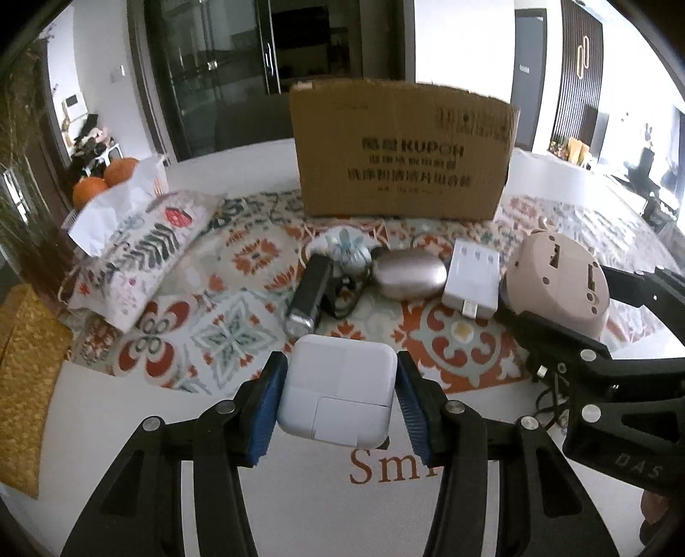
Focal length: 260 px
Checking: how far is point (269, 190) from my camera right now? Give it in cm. 36.7cm
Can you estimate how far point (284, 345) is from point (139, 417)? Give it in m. 0.145m
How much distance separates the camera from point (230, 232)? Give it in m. 0.302m
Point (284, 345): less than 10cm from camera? Nope
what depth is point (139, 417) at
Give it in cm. 15.2cm
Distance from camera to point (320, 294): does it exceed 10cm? Yep
